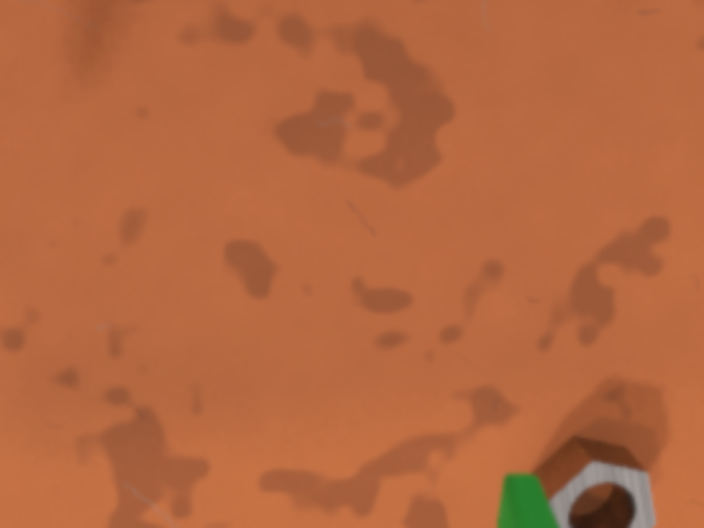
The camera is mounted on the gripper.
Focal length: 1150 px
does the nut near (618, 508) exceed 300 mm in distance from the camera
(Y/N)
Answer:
N
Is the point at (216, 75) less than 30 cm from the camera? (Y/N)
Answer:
Y
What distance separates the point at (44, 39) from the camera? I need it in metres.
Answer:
About 0.118 m
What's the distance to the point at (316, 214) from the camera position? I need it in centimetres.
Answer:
About 12.9 cm
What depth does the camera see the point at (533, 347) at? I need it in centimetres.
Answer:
About 14.0 cm
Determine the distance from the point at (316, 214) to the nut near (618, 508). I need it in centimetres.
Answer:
About 5.4 cm
